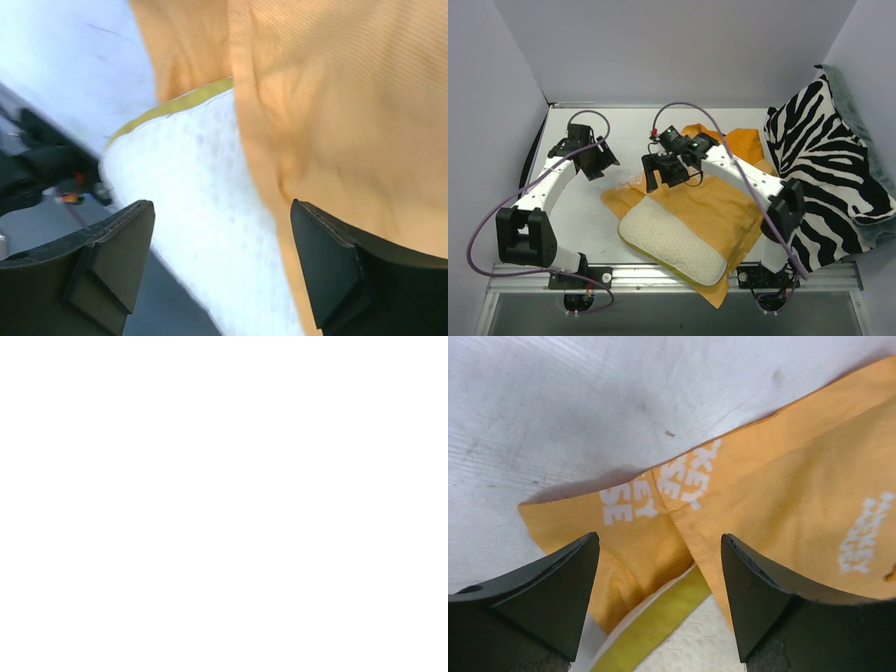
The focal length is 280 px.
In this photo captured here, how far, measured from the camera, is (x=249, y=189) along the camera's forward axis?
234 mm

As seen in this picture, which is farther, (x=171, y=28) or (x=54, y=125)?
(x=54, y=125)

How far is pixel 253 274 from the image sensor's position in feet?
0.906

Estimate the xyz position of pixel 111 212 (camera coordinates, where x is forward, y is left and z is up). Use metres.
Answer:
(0.459, 0.186, -0.076)

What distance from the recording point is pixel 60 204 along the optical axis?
1.694ft

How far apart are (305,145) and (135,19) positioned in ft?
0.778

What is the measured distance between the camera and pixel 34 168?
370 mm

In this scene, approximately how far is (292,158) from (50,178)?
0.345m

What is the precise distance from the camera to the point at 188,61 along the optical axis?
299mm

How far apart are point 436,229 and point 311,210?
132 mm

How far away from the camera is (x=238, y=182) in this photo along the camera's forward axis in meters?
0.234

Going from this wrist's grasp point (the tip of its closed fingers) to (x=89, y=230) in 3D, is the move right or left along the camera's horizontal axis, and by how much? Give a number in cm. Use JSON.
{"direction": "left", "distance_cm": 4.4}

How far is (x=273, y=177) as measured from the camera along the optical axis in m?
0.226

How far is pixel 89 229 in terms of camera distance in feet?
0.319

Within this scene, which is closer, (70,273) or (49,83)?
(70,273)

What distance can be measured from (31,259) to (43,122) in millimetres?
443

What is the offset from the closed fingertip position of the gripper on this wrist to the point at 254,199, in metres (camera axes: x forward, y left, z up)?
(0.088, -0.030, -0.009)

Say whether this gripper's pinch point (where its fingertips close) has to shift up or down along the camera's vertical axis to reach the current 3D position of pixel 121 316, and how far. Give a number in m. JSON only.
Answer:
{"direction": "down", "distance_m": 0.037}

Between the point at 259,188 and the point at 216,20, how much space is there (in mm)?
171

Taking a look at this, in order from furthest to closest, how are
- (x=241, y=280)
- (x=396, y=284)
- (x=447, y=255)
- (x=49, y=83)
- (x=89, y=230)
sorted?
(x=49, y=83) > (x=241, y=280) > (x=447, y=255) > (x=89, y=230) > (x=396, y=284)

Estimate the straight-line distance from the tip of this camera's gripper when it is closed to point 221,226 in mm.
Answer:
119

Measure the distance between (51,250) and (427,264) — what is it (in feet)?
0.312

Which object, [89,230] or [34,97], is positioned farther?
[34,97]

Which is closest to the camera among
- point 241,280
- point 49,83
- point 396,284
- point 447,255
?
point 396,284

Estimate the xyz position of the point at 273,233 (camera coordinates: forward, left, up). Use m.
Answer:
(0.248, -0.045, -0.060)

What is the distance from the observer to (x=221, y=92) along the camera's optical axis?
0.231m

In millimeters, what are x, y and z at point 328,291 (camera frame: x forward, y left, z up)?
(97, -37, -44)
